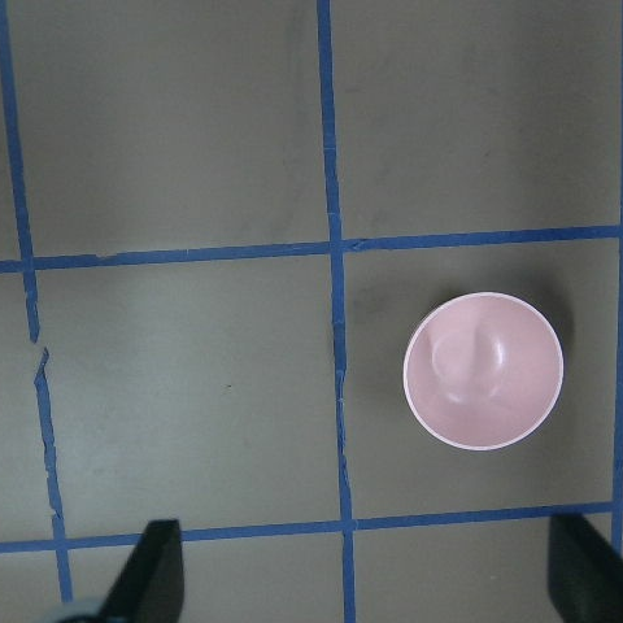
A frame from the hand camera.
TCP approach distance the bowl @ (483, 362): 332mm
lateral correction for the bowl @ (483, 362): 121mm right
